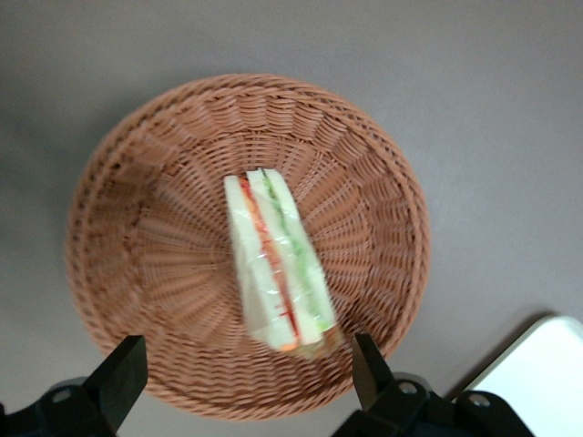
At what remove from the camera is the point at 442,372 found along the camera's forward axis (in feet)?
1.285

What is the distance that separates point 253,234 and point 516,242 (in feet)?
0.912

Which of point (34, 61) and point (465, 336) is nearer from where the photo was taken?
point (34, 61)

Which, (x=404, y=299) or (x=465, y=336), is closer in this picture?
(x=404, y=299)

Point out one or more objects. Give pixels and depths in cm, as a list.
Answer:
- sandwich (276,262): 24.6 cm
- tray (538,379): 40.0 cm
- basket (146,247): 31.3 cm

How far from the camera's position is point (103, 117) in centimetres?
29.8

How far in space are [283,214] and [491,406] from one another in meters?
0.197

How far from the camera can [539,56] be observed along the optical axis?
317 millimetres

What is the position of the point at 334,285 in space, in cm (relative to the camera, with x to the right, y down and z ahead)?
(3.9, 5.9, 33.5)

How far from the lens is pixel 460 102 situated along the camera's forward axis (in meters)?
0.320

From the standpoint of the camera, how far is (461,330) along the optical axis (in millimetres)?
380

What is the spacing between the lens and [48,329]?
1.110ft

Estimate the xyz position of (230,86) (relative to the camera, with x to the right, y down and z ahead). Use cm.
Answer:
(-4.6, -9.8, 25.2)

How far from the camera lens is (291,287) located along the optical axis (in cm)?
23.8

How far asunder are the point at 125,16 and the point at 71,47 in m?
0.050

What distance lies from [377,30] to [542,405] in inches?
17.75

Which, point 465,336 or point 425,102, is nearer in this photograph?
point 425,102

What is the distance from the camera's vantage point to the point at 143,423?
14.70 inches
